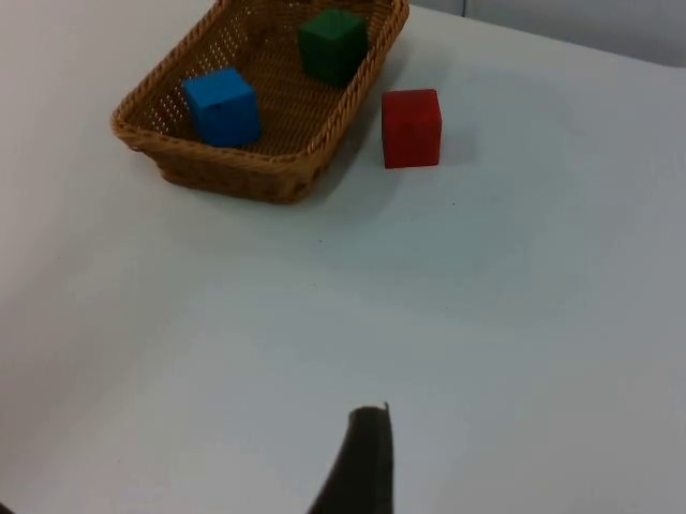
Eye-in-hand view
Tell me if the red cube at [409, 127] would slide into a 90 millimeters opening without touching the sides. Return JSON.
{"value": true}
Guess how far the blue cube at [222, 105] is from the lens. Give it in mm. Return JSON.
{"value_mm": 569}
Estimate depth: the green cube at [333, 45]. Give it in mm. Return JSON.
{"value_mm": 625}
